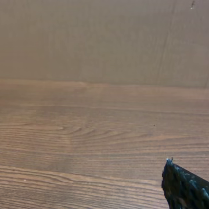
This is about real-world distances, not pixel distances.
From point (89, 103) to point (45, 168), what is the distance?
0.775 feet

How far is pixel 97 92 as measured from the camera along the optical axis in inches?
22.09

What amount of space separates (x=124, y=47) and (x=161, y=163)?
0.362m

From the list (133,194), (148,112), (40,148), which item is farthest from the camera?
(148,112)

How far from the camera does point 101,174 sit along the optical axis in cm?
30.2

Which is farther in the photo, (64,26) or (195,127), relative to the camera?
(64,26)

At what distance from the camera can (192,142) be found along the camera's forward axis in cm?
39.4

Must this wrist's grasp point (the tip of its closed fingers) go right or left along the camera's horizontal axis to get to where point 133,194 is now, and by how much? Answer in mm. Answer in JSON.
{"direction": "right", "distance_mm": 57}

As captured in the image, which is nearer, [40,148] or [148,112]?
[40,148]

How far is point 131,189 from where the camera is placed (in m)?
0.287

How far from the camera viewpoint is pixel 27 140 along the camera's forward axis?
0.353 m

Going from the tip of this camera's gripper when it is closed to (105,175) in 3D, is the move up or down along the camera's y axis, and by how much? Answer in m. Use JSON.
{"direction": "down", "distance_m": 0.079}

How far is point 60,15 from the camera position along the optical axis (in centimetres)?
53.1

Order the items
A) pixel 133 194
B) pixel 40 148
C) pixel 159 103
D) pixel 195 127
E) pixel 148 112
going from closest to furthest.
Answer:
pixel 133 194
pixel 40 148
pixel 195 127
pixel 148 112
pixel 159 103

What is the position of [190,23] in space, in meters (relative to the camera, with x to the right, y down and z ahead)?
(0.228, -0.220, 0.552)

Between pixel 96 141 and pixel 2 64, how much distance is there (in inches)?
17.76

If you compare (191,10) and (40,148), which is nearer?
(40,148)

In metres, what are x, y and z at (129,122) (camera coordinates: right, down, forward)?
(0.054, 0.041, 0.437)

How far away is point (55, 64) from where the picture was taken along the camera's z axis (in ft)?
1.959

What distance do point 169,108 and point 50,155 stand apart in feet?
1.060

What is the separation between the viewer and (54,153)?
33.2 centimetres

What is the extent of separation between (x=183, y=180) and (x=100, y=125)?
13.25 inches

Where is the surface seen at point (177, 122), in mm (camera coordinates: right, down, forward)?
(161, 40, 454)

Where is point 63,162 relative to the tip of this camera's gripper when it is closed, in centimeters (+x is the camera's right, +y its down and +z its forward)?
(-5.4, 6.5, 22.2)

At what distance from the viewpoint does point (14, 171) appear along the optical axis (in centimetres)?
28.6

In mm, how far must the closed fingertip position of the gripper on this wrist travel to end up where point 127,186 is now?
220

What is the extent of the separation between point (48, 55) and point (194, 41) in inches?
16.84
